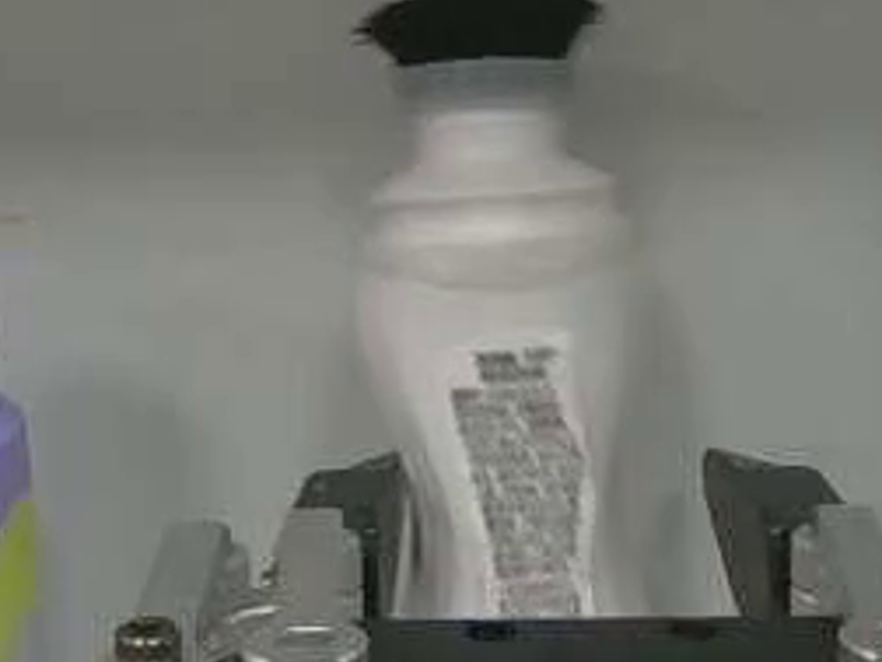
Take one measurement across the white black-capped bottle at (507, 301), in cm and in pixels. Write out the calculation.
Physical span: about 3.7 cm
Endpoints: (358, 306), (627, 298)
Span in the image = sqrt((627 - 358)^2 + (306 - 298)^2) = 269 px
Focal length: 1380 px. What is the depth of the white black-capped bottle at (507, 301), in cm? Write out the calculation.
Distance from the camera = focal length * physical span / span in the image = 1380 * 3.7 / 269 = 19.0 cm
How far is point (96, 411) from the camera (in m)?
0.252
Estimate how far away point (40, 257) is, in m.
0.248
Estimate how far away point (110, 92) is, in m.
0.241
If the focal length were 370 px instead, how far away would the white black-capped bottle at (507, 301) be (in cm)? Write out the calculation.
Distance from the camera = focal length * physical span / span in the image = 370 * 3.7 / 269 = 5.1 cm
